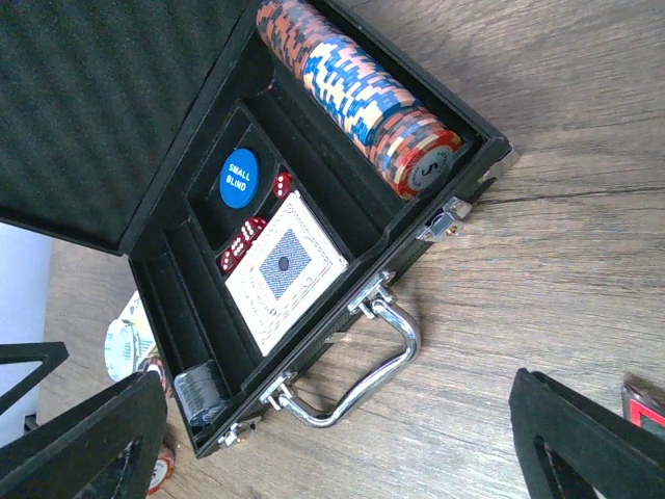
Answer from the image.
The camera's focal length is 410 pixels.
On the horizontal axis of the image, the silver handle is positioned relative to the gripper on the left.
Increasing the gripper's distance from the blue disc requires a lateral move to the right.
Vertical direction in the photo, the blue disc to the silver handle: down.
